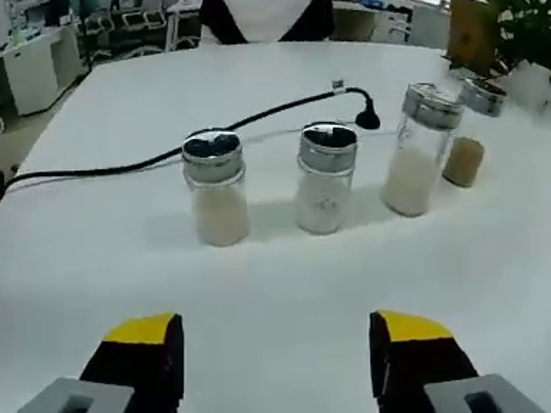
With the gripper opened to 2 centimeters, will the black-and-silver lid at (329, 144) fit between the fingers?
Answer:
No.
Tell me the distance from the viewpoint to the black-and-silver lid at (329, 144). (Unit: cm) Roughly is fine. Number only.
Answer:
21
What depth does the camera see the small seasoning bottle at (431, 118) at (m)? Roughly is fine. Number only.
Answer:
0.22
